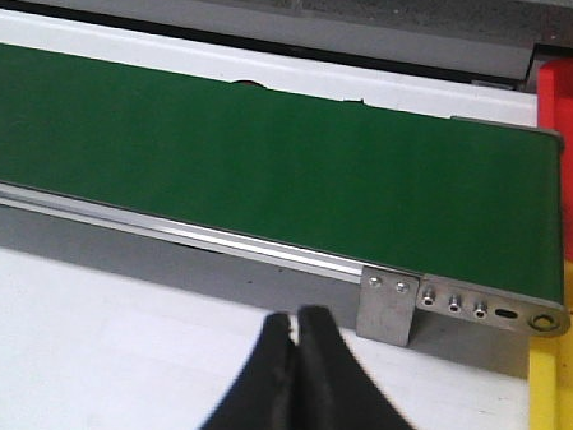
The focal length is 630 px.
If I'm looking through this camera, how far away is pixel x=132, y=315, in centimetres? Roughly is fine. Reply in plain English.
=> It's about 42 cm away.
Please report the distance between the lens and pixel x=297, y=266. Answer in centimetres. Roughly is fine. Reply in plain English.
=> Close to 38 cm.
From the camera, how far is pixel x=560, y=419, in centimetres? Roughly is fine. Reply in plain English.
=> 37 cm or so.
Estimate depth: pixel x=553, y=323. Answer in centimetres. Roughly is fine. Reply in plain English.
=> It's roughly 34 cm from the lens.
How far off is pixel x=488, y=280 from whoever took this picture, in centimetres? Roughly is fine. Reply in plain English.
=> 35 cm, roughly.
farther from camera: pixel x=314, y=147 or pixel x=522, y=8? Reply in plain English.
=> Looks like pixel x=522, y=8.
